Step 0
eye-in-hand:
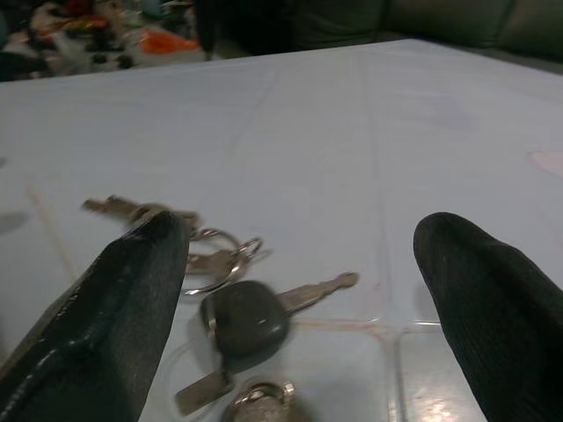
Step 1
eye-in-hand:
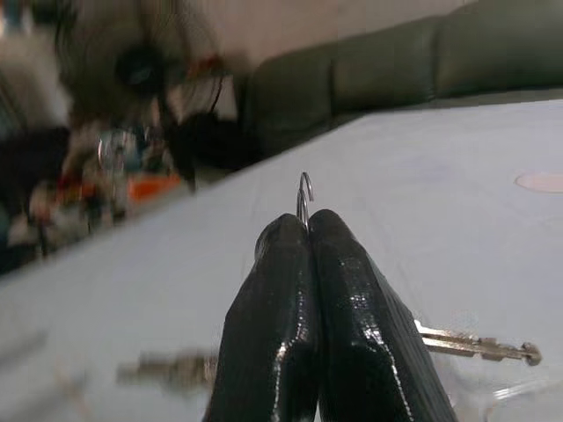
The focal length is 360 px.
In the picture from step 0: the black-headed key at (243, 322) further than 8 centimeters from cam Yes
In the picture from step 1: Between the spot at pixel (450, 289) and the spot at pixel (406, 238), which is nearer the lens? The spot at pixel (450, 289)
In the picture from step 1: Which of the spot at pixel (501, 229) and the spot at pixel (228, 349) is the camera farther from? The spot at pixel (501, 229)
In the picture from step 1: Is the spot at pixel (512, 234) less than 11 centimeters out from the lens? No
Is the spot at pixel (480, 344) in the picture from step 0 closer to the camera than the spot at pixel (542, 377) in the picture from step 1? Yes
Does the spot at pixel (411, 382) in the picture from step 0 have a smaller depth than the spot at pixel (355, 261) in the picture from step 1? No
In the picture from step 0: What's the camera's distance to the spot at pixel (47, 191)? 21.5 centimeters
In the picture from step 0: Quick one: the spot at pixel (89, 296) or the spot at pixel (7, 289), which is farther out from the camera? The spot at pixel (7, 289)
